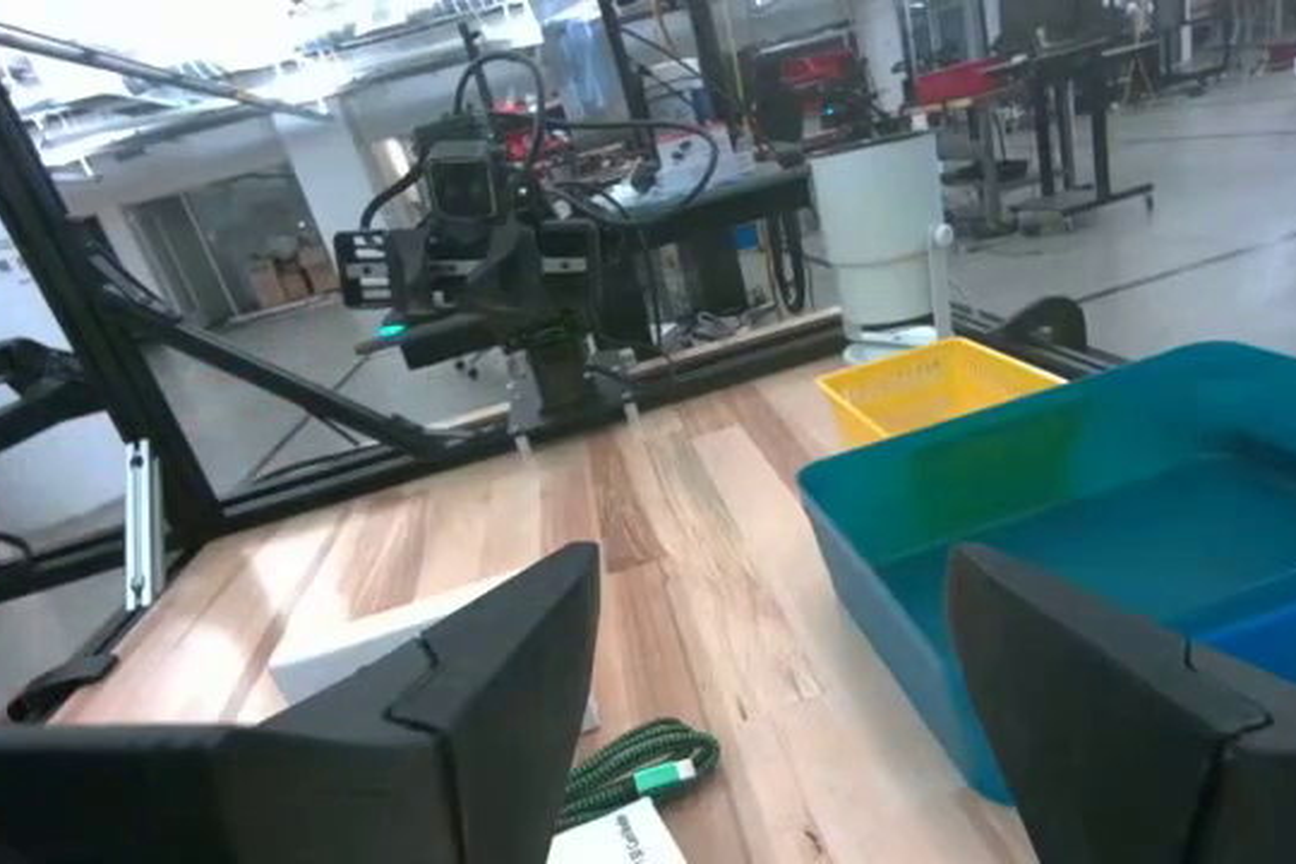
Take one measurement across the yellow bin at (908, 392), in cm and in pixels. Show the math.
Real span ≈ 12.3 cm
Edges: (833, 413), (1015, 360)
Span in the image = √((1015 − 833)² + (413 − 360)²) = 190 px
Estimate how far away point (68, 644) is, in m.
0.588
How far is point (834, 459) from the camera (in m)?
0.401
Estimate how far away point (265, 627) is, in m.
0.536
